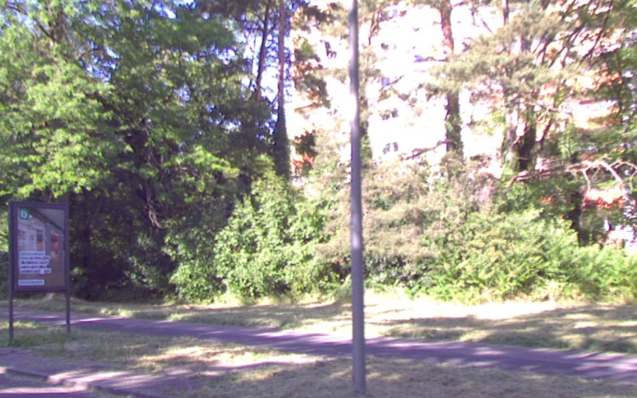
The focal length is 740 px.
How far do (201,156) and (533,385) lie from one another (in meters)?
20.3

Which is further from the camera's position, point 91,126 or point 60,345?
point 91,126

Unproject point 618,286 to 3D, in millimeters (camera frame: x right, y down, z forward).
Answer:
(8521, 2448, 21689)

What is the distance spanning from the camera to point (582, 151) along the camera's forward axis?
87.7ft

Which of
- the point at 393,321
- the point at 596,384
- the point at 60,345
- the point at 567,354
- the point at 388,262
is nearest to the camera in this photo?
the point at 596,384

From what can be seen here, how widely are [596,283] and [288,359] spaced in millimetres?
12730

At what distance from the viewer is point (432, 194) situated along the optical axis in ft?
74.0

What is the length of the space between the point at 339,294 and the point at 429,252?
479 centimetres

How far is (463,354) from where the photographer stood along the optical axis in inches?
492

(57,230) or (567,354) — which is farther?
(57,230)

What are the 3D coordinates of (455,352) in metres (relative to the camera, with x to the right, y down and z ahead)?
(2.35, 2.59, 12.82)

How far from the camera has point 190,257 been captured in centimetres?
2804

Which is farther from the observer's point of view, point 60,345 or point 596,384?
point 60,345

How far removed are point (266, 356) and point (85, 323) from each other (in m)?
9.09

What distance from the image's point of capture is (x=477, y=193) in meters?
23.3

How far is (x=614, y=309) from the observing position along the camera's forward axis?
18.4 meters

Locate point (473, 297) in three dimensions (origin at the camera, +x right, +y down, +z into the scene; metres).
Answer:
(4.36, 2.72, 21.15)

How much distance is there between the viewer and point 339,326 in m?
16.8

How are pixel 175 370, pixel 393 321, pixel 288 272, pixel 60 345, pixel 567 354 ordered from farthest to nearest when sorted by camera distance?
1. pixel 288 272
2. pixel 393 321
3. pixel 60 345
4. pixel 567 354
5. pixel 175 370

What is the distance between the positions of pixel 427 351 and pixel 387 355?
961 millimetres

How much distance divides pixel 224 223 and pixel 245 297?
302 cm

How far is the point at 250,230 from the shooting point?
26875mm

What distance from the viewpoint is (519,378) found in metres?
9.34
